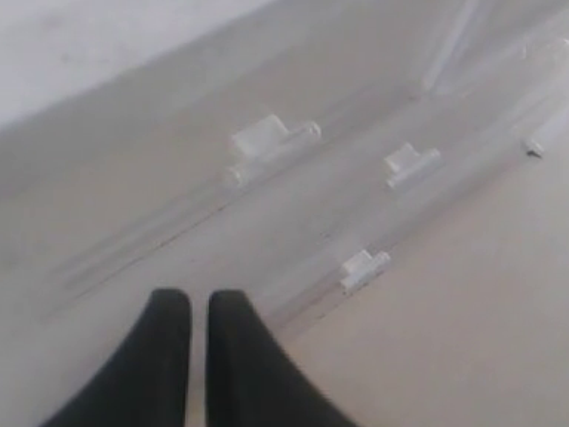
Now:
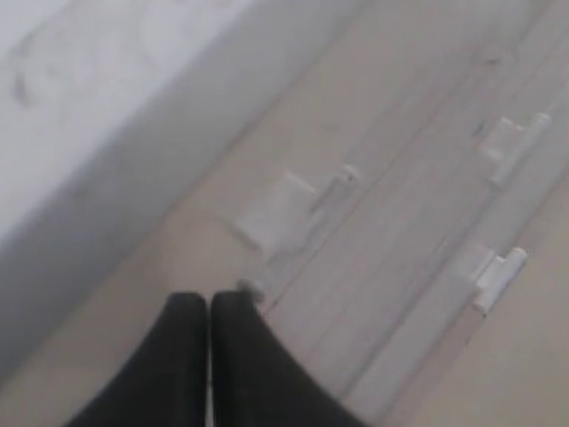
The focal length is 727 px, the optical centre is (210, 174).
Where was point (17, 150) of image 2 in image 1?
[169, 15]
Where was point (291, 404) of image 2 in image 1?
on the gripper
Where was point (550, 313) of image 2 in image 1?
[395, 310]
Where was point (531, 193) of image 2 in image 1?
[409, 214]
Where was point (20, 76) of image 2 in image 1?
out of view
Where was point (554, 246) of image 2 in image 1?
[413, 262]
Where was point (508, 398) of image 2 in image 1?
[346, 362]
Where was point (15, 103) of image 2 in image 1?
out of view
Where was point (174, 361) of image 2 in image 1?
on the gripper
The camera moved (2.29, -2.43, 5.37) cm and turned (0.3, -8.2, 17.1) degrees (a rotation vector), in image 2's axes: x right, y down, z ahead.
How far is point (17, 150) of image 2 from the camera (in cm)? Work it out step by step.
In image 1: (169, 15)
Lens distortion: small
Without the rotation = (169, 15) rotated by (-0.3, 8.2, -17.1) degrees = (227, 23)
Disparity in x = 227 − 17 = 210 px
Pixels from centre = 227 − 210 = 17 px
Depth = (focal length × move right − pixels from centre × move ahead) ÷ disparity = (727 × 2.29 − 17 × 5.37) ÷ 210 = (1664.83 − 91.29) ÷ 210 = 1573.54 ÷ 210 = 7.5 cm
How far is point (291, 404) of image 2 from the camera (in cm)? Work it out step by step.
In image 1: it moves with the camera, so can't triangulate
Estimated depth ≈ 7.8 cm
